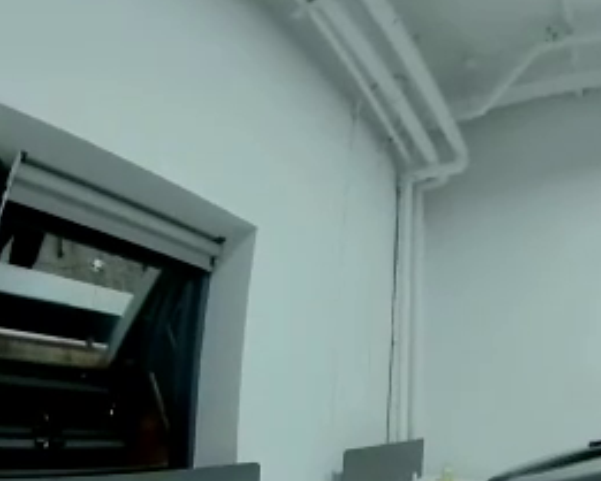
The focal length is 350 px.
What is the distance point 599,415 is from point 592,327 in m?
0.51

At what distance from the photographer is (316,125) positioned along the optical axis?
175.3 centimetres

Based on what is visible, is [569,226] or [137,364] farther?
[569,226]

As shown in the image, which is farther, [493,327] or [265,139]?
[493,327]

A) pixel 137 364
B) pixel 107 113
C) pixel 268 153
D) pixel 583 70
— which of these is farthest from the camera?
pixel 583 70

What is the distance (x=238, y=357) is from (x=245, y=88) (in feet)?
3.29

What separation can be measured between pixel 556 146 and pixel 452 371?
1.76m

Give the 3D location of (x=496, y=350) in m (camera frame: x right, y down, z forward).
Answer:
(1.159, 0.602, 1.773)

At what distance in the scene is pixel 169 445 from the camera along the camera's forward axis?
111.0cm

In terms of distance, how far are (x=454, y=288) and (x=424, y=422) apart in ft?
2.96

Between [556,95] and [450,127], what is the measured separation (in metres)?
1.15

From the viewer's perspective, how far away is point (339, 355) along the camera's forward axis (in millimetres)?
1484

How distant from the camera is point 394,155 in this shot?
243.0cm

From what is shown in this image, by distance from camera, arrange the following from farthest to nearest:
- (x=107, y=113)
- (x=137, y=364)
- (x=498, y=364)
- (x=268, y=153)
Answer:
(x=498, y=364), (x=268, y=153), (x=137, y=364), (x=107, y=113)

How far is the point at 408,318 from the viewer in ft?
6.55

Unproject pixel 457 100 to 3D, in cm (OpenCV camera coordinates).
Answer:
(100.3, -101.3, 229.1)

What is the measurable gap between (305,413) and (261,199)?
81.8 cm

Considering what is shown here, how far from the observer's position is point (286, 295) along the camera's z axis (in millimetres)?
1302

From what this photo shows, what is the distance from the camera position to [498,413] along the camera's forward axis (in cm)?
159.5

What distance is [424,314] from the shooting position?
215.1cm

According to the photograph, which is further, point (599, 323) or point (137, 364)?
point (599, 323)

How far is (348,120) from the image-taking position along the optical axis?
2.04m

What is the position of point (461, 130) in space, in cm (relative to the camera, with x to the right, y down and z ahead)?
(121.2, -93.6, 265.7)
